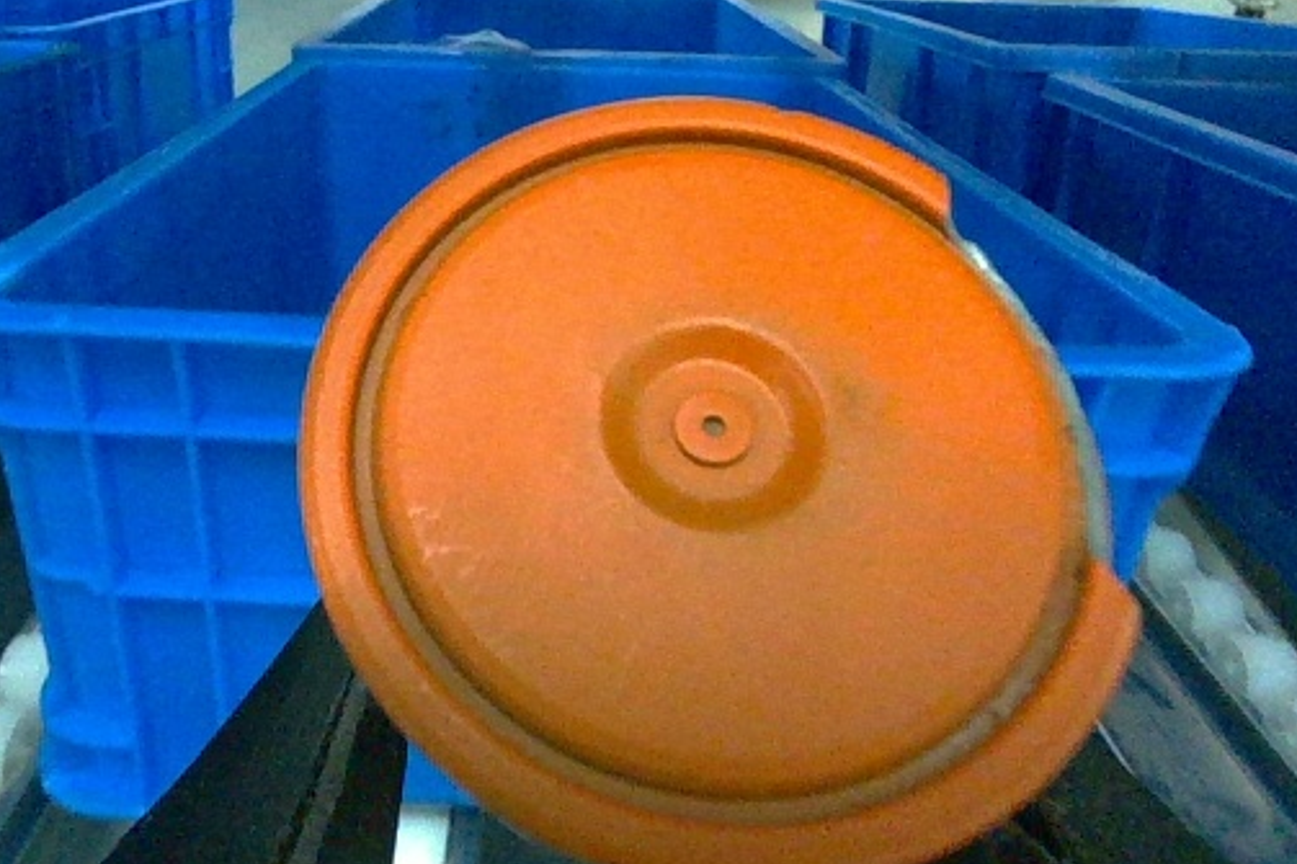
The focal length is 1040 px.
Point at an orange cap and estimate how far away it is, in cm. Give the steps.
Pixel: (705, 481)
Endpoints: (484, 153), (920, 861)
Span in the image = √((920 - 484)² + (861 - 153)²) = 831 px
Actual span ≈ 5.0 cm
Distance from the camera = focal length × actual span / span in the image = 1040 × 5.0 / 831 = 6.3 cm
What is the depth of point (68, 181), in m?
0.677
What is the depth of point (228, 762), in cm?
6.6
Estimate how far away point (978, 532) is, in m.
0.063
